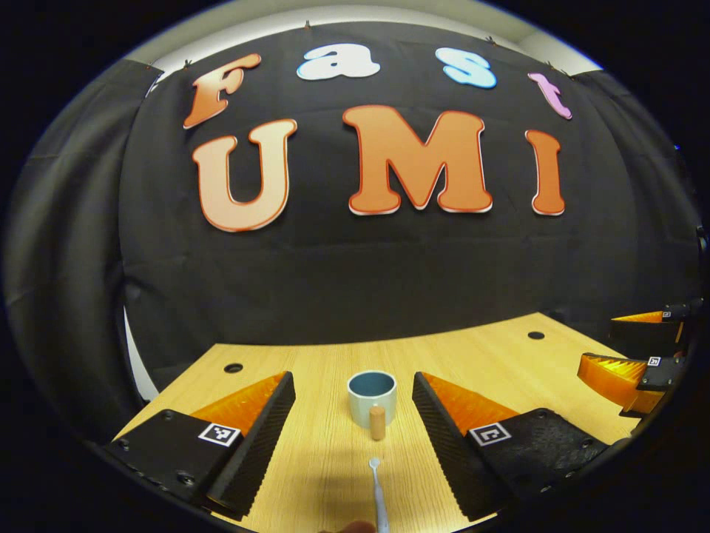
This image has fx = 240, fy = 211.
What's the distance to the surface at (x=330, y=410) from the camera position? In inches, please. 16.2 inches.
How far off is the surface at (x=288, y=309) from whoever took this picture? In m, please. 0.678 meters.
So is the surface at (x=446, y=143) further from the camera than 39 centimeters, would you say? Yes.
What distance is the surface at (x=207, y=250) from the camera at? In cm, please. 61.3 centimeters.
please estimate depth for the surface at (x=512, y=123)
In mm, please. 462 millimeters.
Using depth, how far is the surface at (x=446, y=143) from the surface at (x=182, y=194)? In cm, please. 78.3 centimeters.
